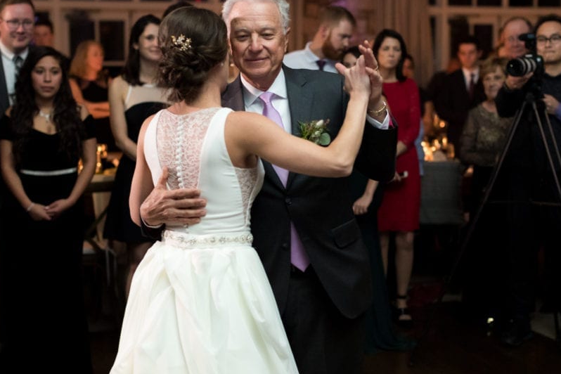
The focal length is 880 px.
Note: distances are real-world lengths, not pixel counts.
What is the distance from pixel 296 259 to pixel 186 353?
49cm

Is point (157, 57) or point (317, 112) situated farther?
point (157, 57)

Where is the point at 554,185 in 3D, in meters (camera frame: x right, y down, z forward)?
(1.46, -0.01, 4.74)

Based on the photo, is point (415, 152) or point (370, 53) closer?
point (370, 53)

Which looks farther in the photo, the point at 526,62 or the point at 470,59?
the point at 470,59

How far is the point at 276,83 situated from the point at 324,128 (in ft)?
0.83

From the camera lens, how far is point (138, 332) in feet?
7.54

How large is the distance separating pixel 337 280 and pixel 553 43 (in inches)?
107

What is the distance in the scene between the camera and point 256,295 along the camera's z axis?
2296 mm

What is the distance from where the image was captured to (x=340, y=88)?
2624mm

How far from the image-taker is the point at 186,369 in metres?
2.23

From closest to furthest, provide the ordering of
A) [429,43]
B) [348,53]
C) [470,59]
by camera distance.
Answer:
[348,53] → [470,59] → [429,43]

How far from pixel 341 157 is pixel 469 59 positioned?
6.20 metres

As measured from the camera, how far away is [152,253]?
2422 mm

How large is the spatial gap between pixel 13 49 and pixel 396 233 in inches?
96.5

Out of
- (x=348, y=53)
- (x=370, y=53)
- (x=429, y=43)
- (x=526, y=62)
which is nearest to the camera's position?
(x=370, y=53)

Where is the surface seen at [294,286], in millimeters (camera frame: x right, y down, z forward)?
(42, 290, 2571)

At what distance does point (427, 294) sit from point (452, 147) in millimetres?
1416

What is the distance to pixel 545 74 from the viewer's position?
483 centimetres

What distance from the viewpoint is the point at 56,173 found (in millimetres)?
4316

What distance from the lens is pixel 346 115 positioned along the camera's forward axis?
2.28 meters

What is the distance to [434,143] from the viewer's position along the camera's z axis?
282 inches

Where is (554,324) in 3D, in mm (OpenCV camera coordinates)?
(1642, 825, 5346)
